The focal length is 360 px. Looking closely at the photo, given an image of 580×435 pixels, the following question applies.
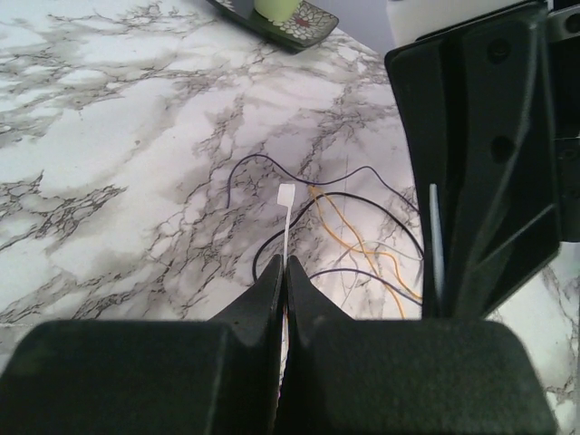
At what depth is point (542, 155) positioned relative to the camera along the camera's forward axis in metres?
0.137

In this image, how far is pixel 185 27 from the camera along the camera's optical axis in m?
0.470

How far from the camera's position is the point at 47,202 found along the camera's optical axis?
0.801 feet

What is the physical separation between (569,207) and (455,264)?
6.1cm

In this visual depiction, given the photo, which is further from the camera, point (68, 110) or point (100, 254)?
point (68, 110)

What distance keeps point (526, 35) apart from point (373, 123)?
1.218 ft

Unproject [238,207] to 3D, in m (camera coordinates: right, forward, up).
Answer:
(-0.043, 0.301, 0.009)

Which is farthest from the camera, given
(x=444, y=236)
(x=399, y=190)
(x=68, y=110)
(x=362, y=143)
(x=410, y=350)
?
(x=362, y=143)

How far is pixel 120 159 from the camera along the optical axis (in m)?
0.290

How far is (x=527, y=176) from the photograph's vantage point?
0.144 metres

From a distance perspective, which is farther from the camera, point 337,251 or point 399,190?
point 399,190

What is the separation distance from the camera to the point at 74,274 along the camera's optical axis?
22.0cm

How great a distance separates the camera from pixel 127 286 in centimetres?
22.7

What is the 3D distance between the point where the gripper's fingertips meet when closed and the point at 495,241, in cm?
8.9

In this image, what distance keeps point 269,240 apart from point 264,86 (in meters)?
0.237

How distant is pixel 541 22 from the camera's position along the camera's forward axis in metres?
0.116

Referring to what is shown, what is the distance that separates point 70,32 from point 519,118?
17.26 inches

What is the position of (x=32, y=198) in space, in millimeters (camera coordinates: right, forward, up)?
(-178, 242, 14)

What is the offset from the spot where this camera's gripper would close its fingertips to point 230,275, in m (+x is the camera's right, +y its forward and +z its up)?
(-0.037, 0.108, -0.023)

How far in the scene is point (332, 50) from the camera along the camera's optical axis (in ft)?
1.935

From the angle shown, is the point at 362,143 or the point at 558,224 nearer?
the point at 558,224

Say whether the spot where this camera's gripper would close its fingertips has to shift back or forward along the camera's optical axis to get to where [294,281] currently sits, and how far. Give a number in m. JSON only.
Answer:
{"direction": "back", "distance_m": 0.037}

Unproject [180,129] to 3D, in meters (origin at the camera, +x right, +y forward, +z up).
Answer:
(-0.104, 0.338, 0.086)

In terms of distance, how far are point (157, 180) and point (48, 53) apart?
18.9 cm

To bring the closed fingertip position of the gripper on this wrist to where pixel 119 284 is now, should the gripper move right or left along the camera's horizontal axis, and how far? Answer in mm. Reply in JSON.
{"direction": "left", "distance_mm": 103}

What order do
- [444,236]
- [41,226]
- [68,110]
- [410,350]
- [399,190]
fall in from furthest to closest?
[399,190] > [68,110] > [41,226] > [444,236] > [410,350]

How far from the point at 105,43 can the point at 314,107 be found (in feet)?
0.809
